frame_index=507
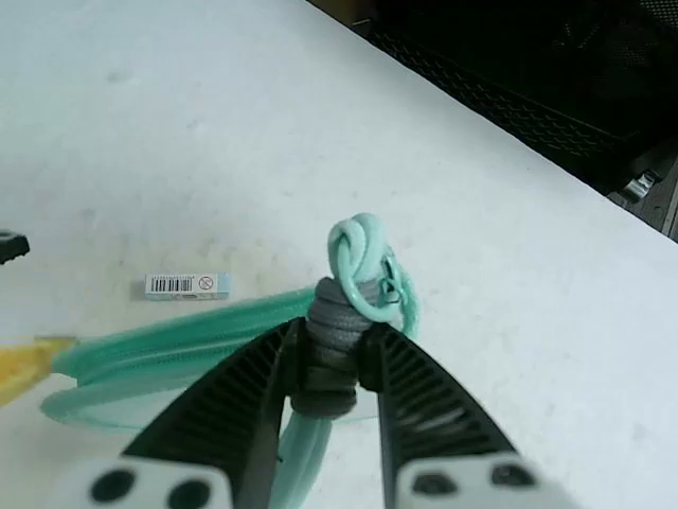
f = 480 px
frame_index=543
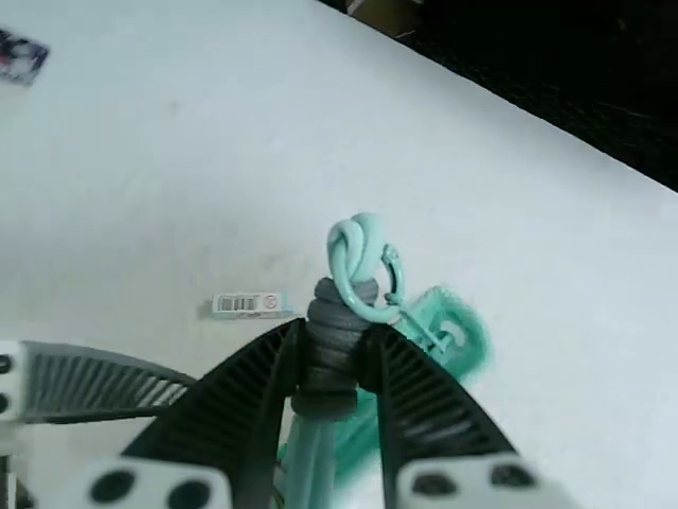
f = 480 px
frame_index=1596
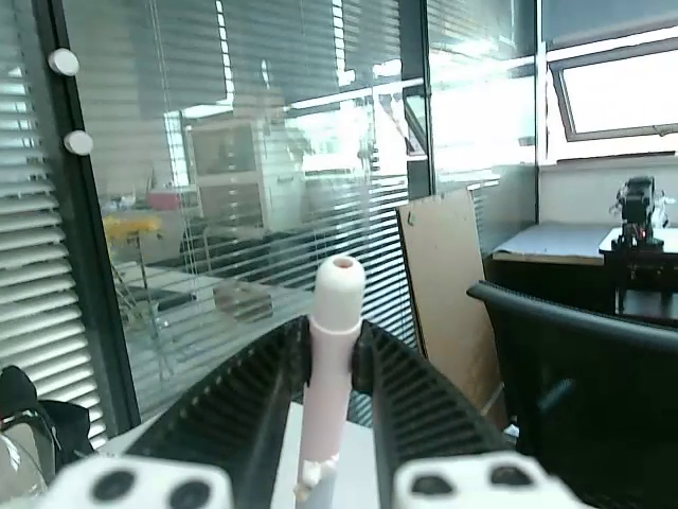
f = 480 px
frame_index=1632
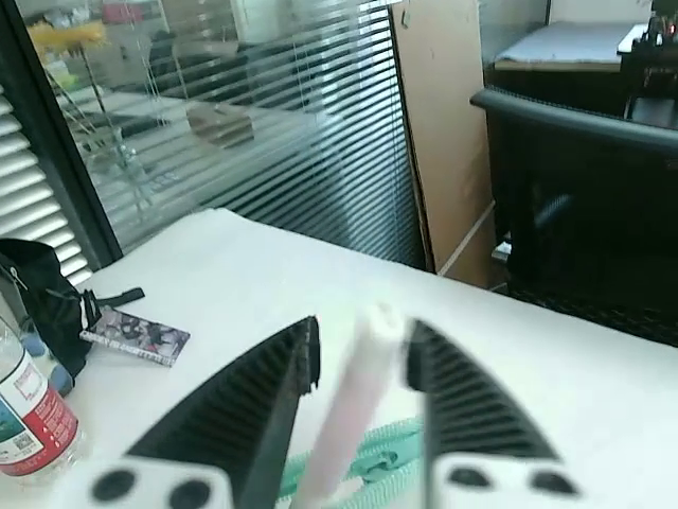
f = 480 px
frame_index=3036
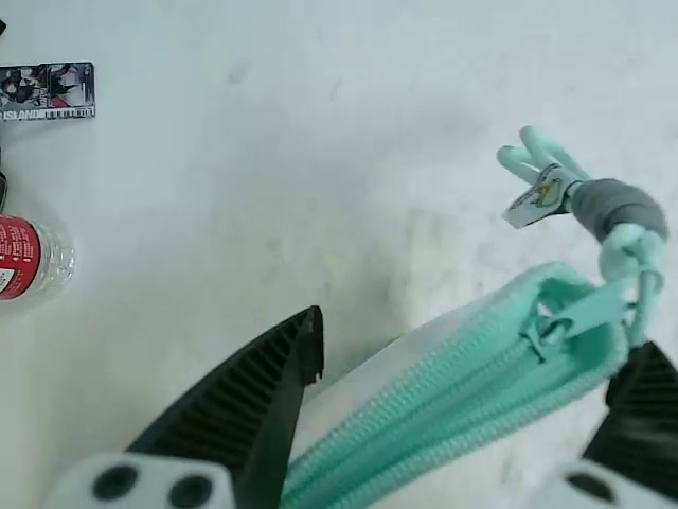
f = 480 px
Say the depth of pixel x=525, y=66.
0.312 m.
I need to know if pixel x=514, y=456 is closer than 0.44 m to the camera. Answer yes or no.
Yes.
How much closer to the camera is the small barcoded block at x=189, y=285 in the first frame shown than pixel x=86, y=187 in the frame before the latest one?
0.279 m.
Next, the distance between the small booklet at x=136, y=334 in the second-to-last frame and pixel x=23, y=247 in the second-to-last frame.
0.137 m.
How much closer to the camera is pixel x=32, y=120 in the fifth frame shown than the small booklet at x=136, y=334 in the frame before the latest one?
0.121 m.
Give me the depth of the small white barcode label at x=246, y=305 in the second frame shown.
0.353 m.
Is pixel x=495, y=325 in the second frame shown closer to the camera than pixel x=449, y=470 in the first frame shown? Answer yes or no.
No.
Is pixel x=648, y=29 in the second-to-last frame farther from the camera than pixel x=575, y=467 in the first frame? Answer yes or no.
Yes.
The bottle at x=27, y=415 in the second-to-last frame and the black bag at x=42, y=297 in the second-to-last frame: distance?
0.130 m.
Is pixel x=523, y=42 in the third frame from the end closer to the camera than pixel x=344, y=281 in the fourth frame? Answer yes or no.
No.
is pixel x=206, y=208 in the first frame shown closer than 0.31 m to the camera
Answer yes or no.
No.
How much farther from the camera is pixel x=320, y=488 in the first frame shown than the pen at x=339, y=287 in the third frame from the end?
0.209 m.
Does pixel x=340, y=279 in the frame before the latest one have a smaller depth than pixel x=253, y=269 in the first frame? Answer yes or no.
No.
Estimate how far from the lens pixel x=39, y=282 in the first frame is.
0.337 m.
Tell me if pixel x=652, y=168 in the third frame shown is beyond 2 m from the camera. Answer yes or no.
No.
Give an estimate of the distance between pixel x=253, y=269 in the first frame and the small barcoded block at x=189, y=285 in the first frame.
0.052 m.
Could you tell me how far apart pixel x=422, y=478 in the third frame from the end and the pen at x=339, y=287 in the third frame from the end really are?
0.052 m.
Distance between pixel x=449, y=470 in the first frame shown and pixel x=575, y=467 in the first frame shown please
0.352 m.
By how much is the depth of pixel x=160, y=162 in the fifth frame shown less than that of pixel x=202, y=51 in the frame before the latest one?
0.352 m.
